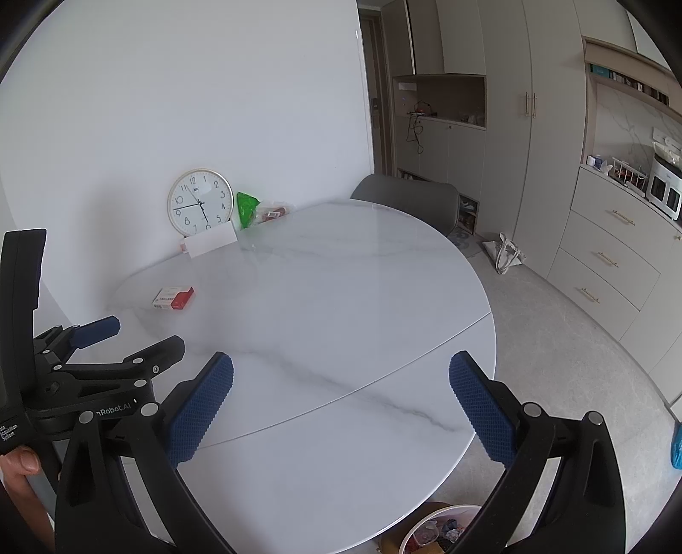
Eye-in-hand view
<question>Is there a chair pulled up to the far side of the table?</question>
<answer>Yes, a grey chair is at the far side of the table.</answer>
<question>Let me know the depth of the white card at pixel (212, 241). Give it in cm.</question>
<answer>Approximately 86.0 centimetres</answer>
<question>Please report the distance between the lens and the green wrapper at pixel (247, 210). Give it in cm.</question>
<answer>Approximately 91.8 centimetres</answer>
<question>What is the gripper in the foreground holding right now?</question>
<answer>The gripper's jaws are open and it isn't holding anything.</answer>
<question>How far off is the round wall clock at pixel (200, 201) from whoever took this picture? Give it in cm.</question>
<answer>Approximately 81.7 centimetres</answer>
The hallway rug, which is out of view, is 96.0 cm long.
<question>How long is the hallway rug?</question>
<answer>96.0 cm</answer>
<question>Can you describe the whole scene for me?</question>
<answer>A large white marble-look table stands against a white wall, with a round clock, a green item, a white card and a small red and white box on it. Open gripper jaws with blue pads reach in from the front, and another gripper is held at the left. Behind the table are a grey chair, pale cabinets and drawers, and a light grey floor.</answer>
